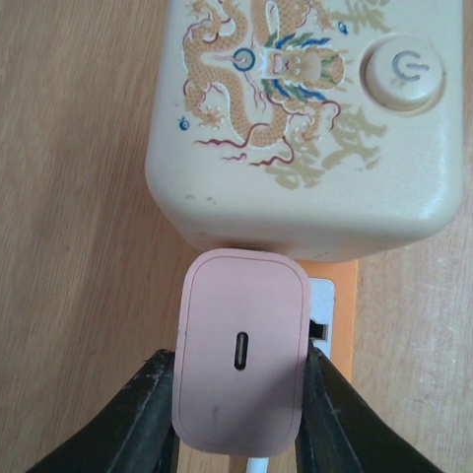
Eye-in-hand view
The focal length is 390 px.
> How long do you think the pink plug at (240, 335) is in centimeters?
4.2 cm
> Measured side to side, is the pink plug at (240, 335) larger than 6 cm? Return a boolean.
False
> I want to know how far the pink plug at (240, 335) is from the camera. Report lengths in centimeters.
7.9 cm
